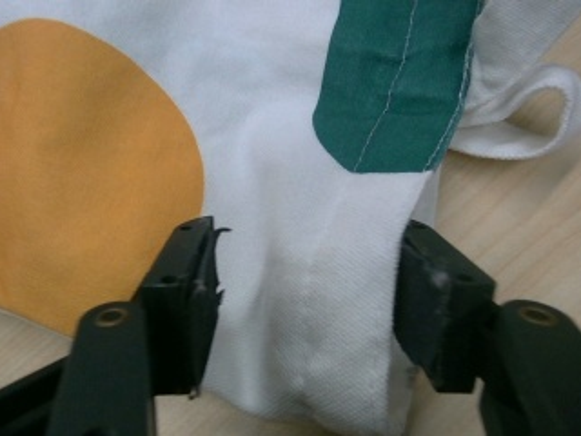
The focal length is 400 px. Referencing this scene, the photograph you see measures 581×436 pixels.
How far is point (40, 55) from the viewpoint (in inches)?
5.99

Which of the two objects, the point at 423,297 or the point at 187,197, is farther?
the point at 187,197

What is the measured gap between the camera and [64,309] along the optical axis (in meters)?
0.11

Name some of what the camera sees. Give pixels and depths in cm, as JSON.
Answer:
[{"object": "bag", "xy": [309, 300], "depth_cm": 8.5}]

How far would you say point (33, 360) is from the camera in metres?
0.13

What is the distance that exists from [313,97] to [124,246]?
75 mm

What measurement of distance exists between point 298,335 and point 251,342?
0.01 meters

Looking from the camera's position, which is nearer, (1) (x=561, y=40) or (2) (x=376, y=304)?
(2) (x=376, y=304)

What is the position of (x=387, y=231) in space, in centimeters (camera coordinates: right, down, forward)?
(2.1, 0.3, 8.7)

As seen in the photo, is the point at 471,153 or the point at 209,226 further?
the point at 471,153

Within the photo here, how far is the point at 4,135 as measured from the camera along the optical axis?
5.68 inches

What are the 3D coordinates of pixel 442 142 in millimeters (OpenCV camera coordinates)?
(37, -18, 99)

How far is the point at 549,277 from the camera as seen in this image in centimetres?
12.1

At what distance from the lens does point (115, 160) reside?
0.14 meters

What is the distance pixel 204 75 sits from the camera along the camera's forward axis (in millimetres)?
146

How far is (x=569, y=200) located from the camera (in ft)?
0.43

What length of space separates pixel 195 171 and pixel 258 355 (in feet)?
0.21

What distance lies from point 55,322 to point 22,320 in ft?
0.14
